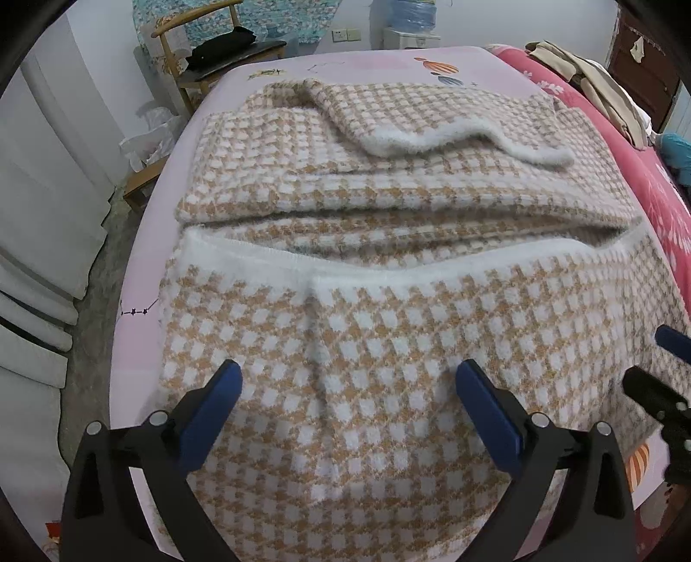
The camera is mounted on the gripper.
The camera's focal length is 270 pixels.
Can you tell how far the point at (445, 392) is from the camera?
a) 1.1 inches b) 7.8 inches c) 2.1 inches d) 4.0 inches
d
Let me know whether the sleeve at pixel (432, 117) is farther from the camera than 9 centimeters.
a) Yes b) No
a
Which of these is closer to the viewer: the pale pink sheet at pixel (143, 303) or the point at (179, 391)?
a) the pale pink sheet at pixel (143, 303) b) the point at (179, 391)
b
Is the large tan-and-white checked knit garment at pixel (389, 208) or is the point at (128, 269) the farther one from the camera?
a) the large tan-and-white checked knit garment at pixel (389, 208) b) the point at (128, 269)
b
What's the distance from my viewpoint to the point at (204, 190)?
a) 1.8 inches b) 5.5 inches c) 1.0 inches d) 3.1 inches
b
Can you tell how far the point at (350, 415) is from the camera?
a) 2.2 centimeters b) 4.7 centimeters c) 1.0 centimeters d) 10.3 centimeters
d
